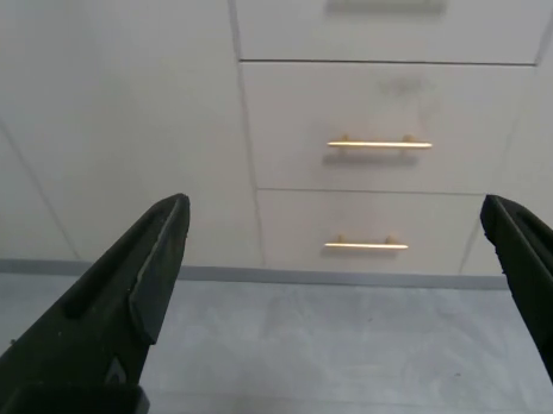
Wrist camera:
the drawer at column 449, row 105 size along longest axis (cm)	40.5
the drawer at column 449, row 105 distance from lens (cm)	57.7
